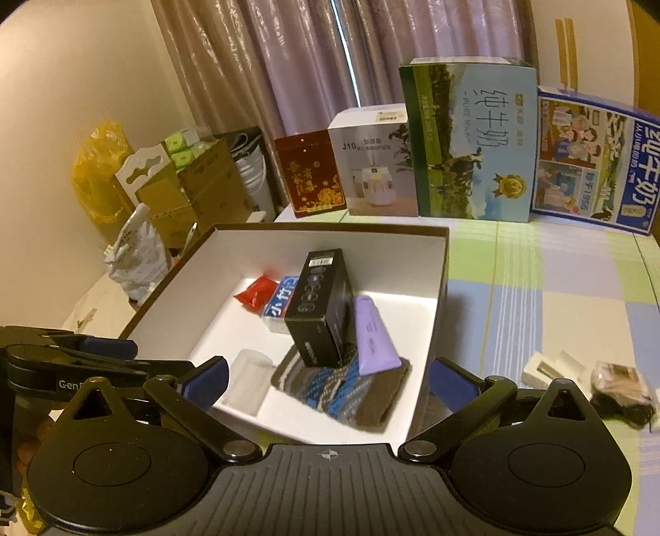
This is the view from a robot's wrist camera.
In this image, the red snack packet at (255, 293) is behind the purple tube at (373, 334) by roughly 10.4 cm.
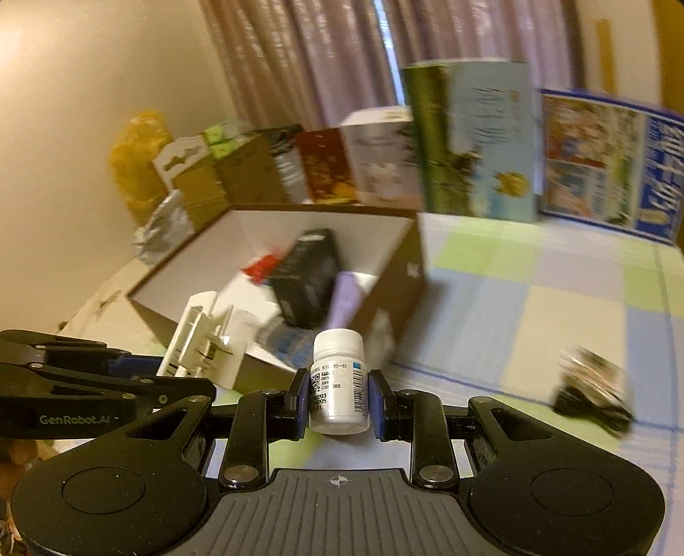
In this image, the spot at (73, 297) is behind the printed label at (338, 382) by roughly 116.9 cm.
